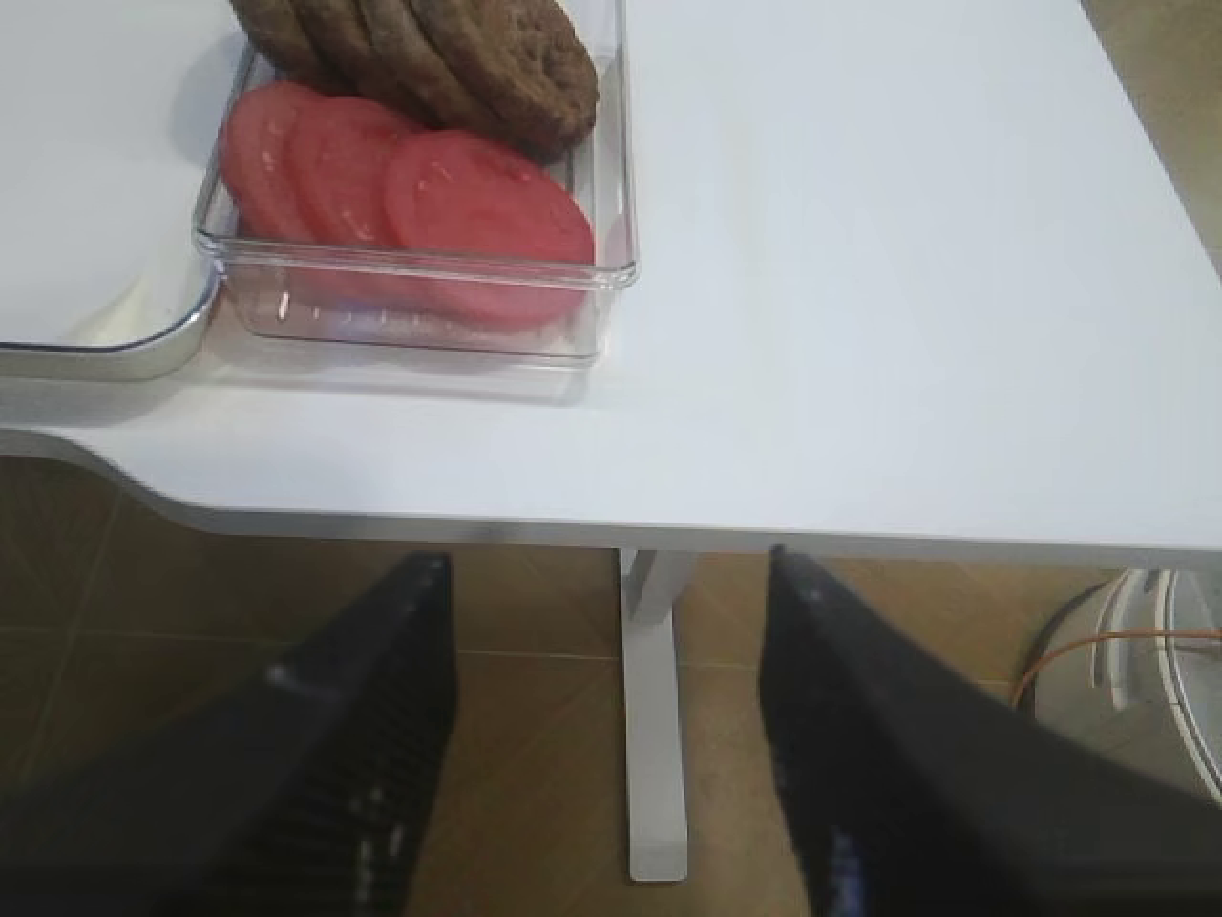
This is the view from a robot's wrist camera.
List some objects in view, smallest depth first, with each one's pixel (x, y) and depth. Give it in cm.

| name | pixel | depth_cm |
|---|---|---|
| clear plastic container | [279, 289] | 29.1 |
| brown cooked patty | [273, 27] | 31.4 |
| brown cooked patty | [338, 27] | 32.2 |
| brown cooked patty | [396, 35] | 32.3 |
| brown cooked patty | [526, 60] | 35.5 |
| metal tray | [117, 115] | 35.8 |

